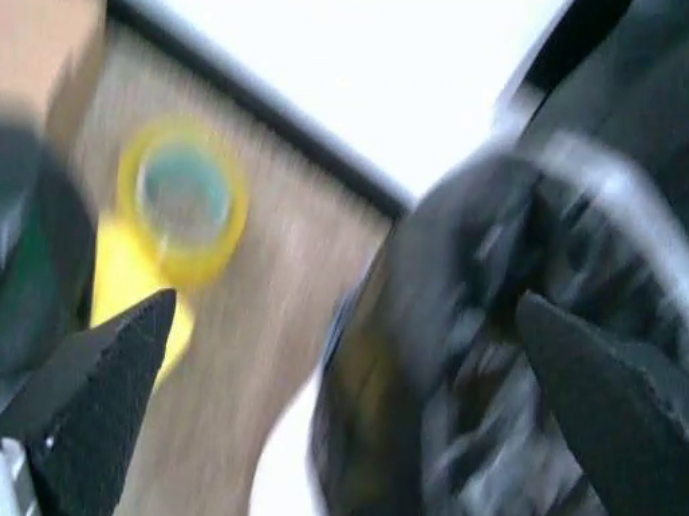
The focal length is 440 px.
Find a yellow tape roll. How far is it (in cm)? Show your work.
Position in the image: (191, 266)
Edge pixels: (139, 232), (234, 163)
Size in the image = √((234 - 139)² + (232 - 163)²) = 117 px
Real size ≈ 11.1 cm
Distance from the camera = focal length · real size / size in the image = 440 · 11.1 / 117 = 41.7 cm
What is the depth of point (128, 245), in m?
0.398
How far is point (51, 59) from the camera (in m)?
0.395
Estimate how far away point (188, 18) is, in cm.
45.2
